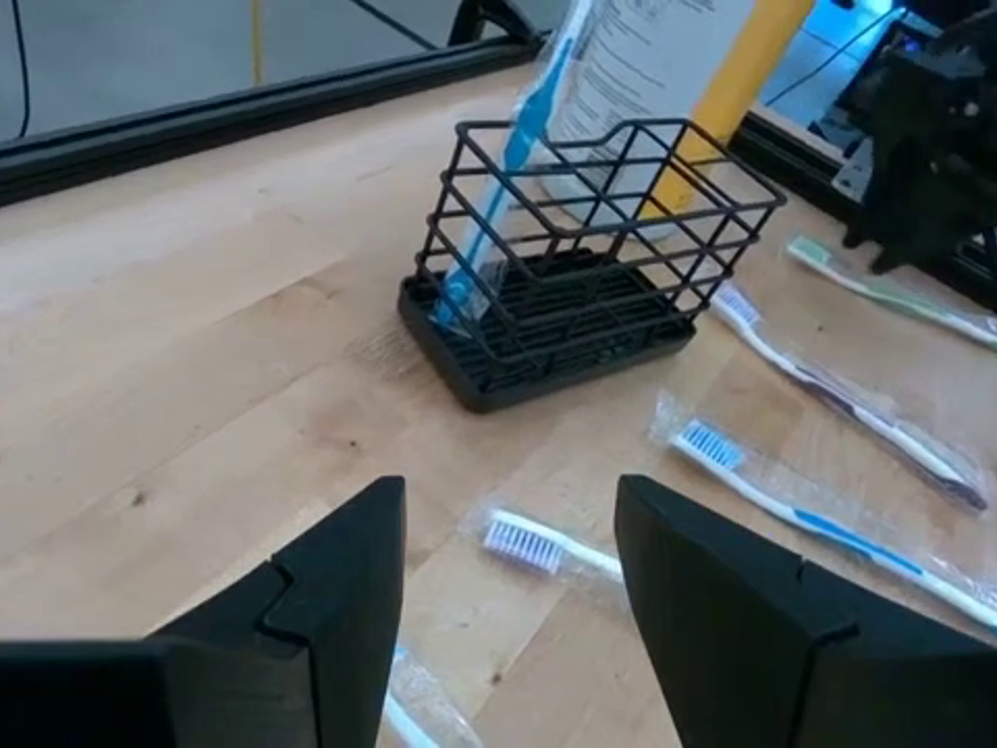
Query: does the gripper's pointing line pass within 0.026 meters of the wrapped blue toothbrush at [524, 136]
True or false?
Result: False.
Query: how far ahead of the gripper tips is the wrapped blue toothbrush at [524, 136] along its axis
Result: Along where the gripper points, the separation between its tips and the wrapped blue toothbrush at [524, 136] is 0.198 meters.
